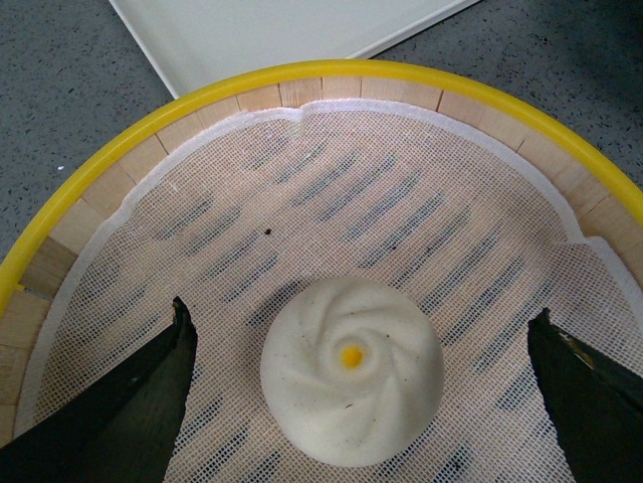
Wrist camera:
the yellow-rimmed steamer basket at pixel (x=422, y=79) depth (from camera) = 6.0 inches.
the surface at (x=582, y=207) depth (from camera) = 5.7 inches.
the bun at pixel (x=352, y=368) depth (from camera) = 4.3 inches.
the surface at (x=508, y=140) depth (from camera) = 6.1 inches.
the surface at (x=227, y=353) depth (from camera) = 5.8 inches.
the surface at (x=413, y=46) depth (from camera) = 9.8 inches.
